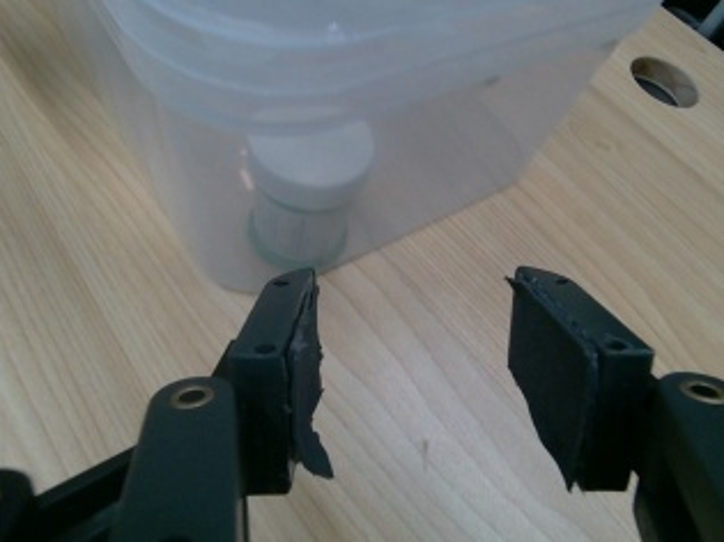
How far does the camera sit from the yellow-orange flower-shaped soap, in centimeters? not in view
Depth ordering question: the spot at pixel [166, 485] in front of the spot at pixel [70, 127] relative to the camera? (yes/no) yes
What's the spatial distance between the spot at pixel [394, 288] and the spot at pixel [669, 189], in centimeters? 17.7 centimeters
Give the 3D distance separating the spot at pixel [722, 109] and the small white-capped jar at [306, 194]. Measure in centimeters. 31.8 centimeters
